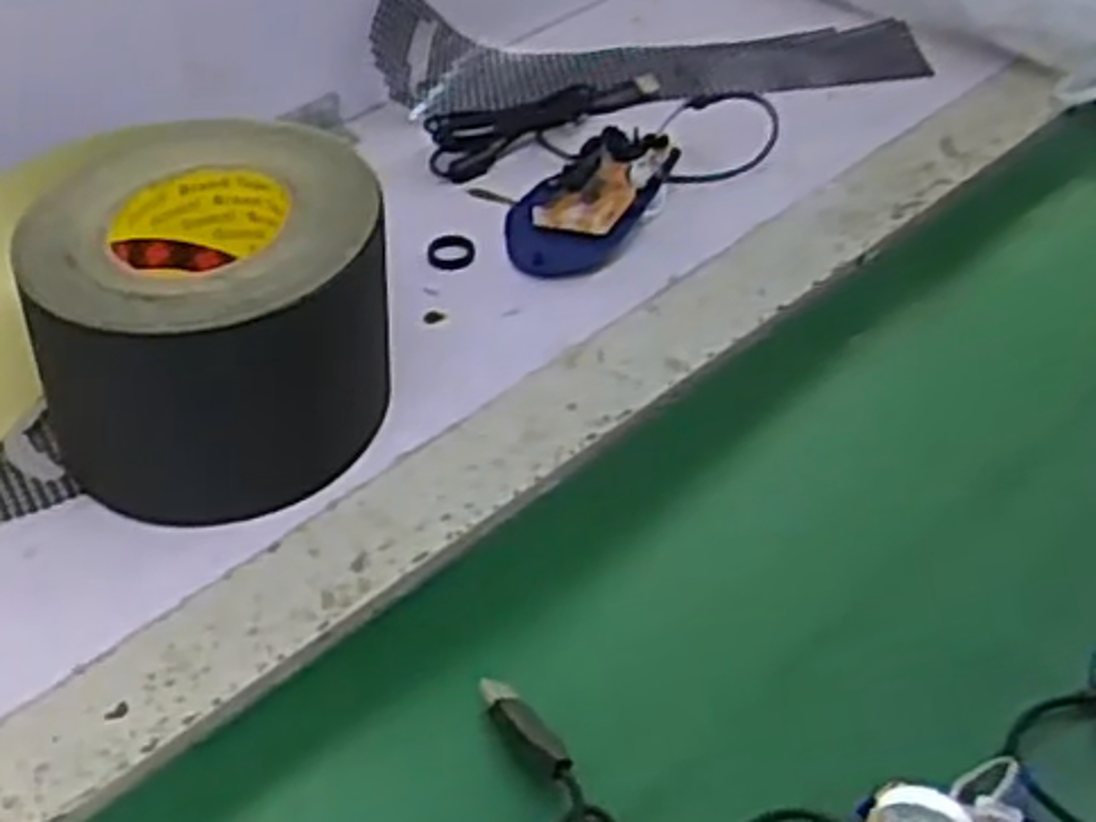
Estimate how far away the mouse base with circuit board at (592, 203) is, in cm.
69.6
